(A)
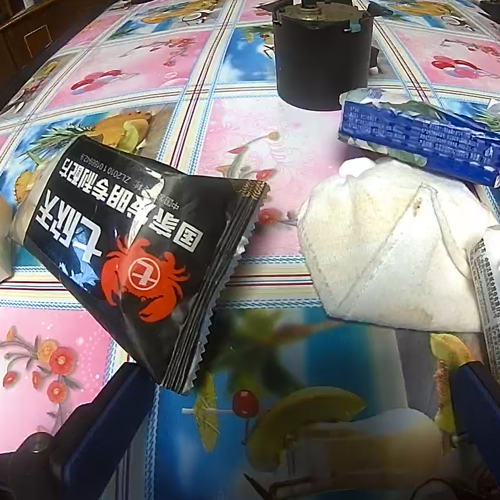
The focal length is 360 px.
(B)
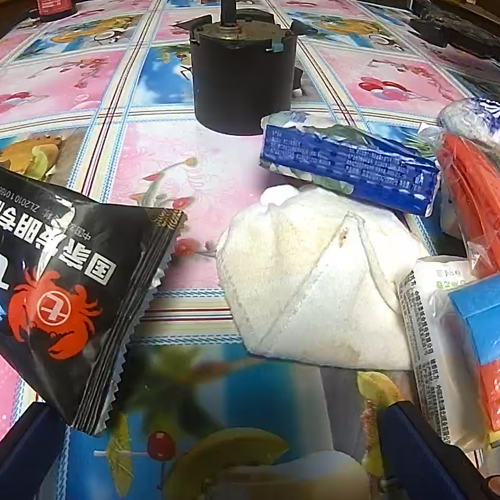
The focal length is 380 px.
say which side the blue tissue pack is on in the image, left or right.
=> right
